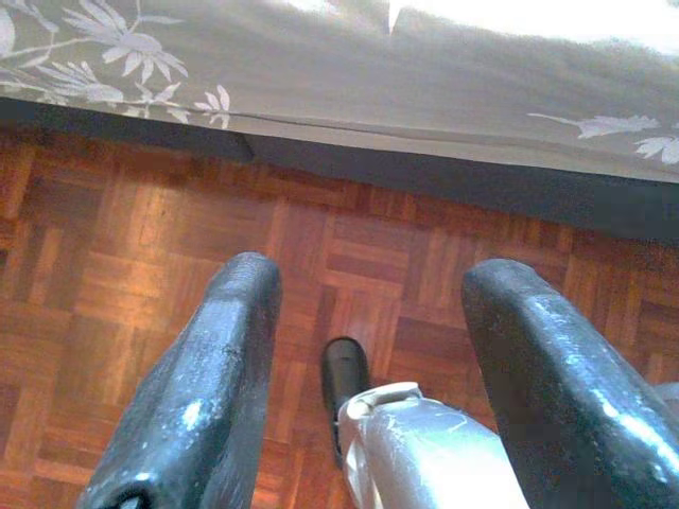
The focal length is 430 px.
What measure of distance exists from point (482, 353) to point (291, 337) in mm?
629

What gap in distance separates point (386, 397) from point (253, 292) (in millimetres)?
305

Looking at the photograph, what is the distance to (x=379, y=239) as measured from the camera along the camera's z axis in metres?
0.70

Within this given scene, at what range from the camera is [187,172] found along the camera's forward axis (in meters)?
0.69

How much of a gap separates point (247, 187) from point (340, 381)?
0.34m

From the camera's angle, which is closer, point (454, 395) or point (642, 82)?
point (642, 82)

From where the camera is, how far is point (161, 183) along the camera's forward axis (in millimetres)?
694

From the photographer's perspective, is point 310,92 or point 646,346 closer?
point 310,92

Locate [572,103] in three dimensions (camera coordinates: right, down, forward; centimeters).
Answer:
(18.1, -11.9, 33.2)

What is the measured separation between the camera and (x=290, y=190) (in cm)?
69.9

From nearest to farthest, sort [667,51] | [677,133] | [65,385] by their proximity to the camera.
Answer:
[667,51] → [677,133] → [65,385]

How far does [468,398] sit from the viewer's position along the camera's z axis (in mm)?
688

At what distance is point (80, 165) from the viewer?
699 millimetres

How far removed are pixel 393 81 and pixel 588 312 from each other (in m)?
0.57

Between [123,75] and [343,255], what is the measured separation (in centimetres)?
40.3

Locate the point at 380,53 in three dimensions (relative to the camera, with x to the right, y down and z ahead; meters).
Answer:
(0.029, -0.151, 0.318)

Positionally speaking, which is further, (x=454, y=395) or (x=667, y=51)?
(x=454, y=395)

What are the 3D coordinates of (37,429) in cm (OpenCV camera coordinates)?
(-49.0, 28.3, 68.3)

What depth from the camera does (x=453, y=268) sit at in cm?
69.6

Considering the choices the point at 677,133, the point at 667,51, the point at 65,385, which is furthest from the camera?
the point at 65,385

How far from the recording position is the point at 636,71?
299mm

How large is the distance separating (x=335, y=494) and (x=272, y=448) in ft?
0.41

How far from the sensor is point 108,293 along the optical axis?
27.13 inches
